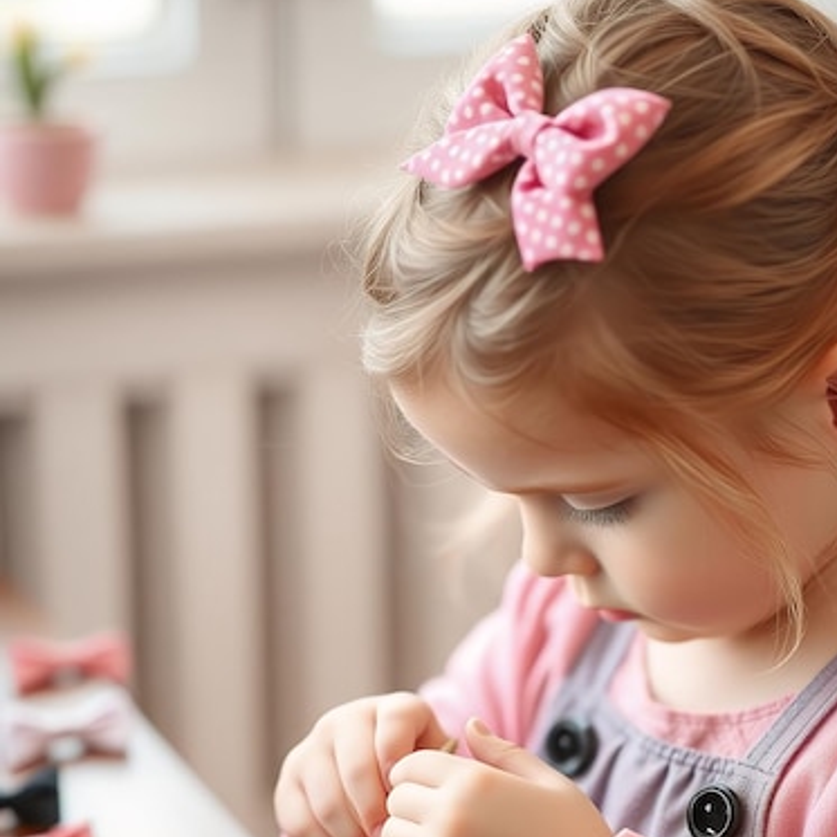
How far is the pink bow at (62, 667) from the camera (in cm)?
127.8
